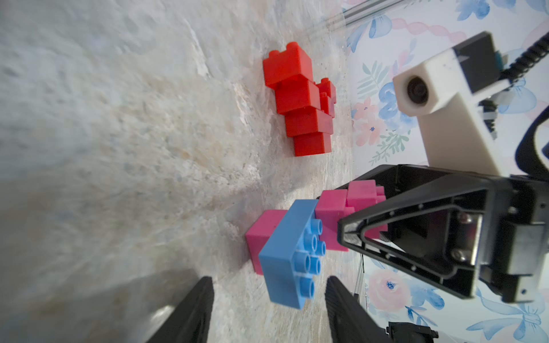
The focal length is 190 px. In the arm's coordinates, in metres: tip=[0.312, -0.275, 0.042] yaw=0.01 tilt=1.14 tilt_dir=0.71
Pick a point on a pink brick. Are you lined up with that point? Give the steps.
Pink brick: at (332, 209)
Spot straight below the gripper: (226, 272)
Error right in the picture ≈ 0.042 m
Error up in the picture ≈ 0.034 m
Picture right, in the arm's axes = (cos(yaw), sin(yaw)) = (cos(0.01), sin(0.01)) = (1.000, 0.010)
Picture up, in the arm's axes = (-sin(yaw), cos(yaw)) = (-0.010, 1.000)
Move = error right × picture right + error up × picture up = 0.042 × (1.000, 0.010) + 0.034 × (-0.010, 1.000) = (0.042, 0.034) m
Goal = tip + move = (0.312, -0.275) + (0.042, 0.034) = (0.354, -0.241) m
Distance to move = √(0.042² + 0.034²) = 0.054 m
Lined up (within 0.02 m)? 0.054 ≥ 0.02, so no
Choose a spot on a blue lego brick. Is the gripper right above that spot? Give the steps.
Blue lego brick: at (290, 254)
Spot straight below the gripper: (226, 272)
Error right in the picture ≈ 0.003 m
Error up in the picture ≈ 0.014 m
Picture right, in the arm's axes = (cos(yaw), sin(yaw)) = (cos(0.01), sin(0.01)) = (1.000, 0.010)
Picture up, in the arm's axes = (-sin(yaw), cos(yaw)) = (-0.010, 1.000)
Move = error right × picture right + error up × picture up = 0.003 × (1.000, 0.010) + 0.014 × (-0.010, 1.000) = (0.003, 0.014) m
Goal = tip + move = (0.312, -0.275) + (0.003, 0.014) = (0.315, -0.261) m
Distance to move = √(0.003² + 0.014²) = 0.014 m
Lined up (within 0.02 m)? 0.014 < 0.02, so yes
